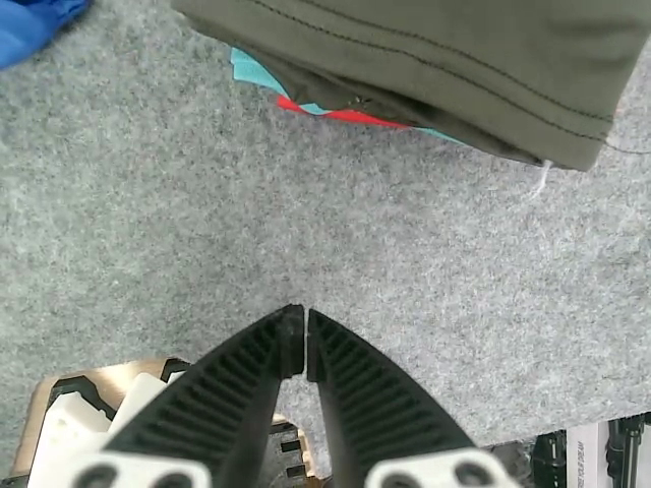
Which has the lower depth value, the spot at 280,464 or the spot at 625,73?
The nearer one is the spot at 625,73.

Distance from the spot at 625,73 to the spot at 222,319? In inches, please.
It comes to 7.6 in.

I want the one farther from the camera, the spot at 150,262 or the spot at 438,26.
The spot at 150,262 is deeper.

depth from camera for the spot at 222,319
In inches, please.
Its depth is about 9.0 in.

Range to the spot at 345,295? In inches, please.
That's 9.2 in.

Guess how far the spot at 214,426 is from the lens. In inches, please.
The spot at 214,426 sits about 3.4 in away.

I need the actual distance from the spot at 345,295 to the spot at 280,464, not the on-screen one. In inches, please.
Straight line: 4.1 in.

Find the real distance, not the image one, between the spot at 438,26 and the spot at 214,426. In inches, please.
Around 5.0 in.

